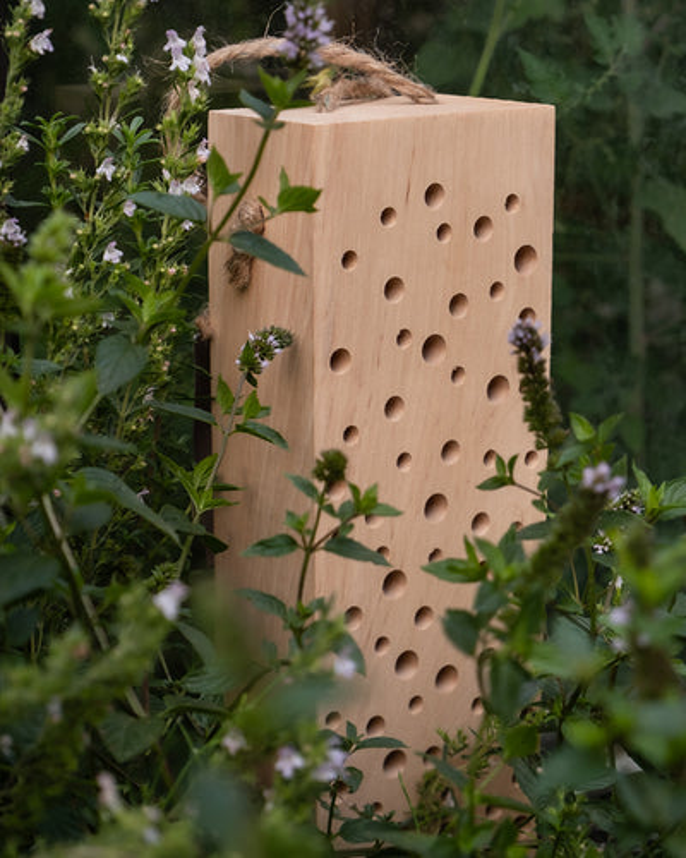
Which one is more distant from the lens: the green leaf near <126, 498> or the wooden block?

the wooden block

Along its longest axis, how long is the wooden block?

30 centimetres

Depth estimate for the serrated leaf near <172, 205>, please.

70 centimetres

